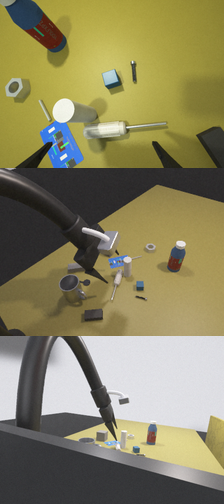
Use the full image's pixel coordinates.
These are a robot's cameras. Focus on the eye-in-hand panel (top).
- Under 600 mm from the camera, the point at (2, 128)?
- Yes
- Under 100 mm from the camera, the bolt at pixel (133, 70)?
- No
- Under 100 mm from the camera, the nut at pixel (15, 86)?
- No
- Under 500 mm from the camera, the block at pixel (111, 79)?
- Yes
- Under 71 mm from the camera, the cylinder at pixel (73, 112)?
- No
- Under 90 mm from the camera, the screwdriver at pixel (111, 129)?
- No
